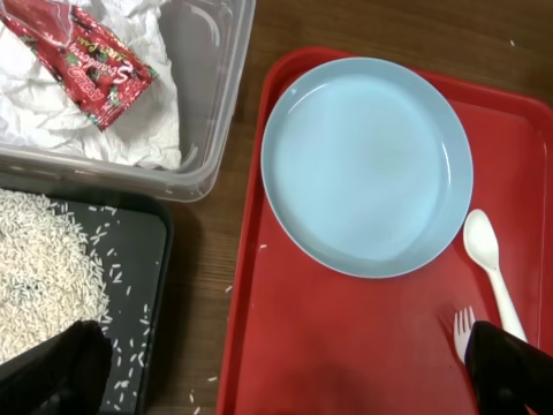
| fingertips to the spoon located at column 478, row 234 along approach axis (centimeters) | 21.6 |
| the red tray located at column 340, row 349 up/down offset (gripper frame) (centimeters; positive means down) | 16.5 |
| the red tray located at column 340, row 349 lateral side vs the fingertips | right |
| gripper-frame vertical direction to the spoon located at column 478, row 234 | down |
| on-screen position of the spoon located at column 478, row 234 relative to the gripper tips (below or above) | above |
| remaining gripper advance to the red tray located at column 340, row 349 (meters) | 0.152 |
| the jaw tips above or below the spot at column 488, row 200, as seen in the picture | below |
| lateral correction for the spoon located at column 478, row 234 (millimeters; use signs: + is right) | 168 |
